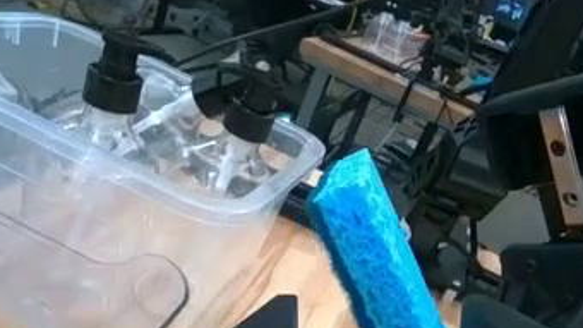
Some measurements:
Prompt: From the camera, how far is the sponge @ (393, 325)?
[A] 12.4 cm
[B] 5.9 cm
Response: [A]

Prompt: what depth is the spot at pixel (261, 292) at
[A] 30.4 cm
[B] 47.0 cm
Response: [B]

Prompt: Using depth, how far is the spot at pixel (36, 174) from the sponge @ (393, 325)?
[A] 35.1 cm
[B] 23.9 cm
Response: [B]

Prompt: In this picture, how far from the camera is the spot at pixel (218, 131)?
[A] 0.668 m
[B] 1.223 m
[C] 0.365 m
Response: [C]

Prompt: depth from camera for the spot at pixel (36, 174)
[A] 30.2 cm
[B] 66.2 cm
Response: [A]

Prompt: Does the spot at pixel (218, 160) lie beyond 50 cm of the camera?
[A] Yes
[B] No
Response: [B]

